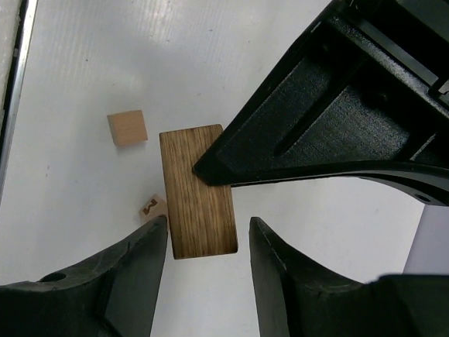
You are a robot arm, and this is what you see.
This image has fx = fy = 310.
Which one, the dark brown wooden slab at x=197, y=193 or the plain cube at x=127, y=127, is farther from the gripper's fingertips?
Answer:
The plain cube.
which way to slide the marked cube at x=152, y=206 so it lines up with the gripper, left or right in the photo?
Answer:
Right.
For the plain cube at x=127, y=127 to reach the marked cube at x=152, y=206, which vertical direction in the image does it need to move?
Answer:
Down.
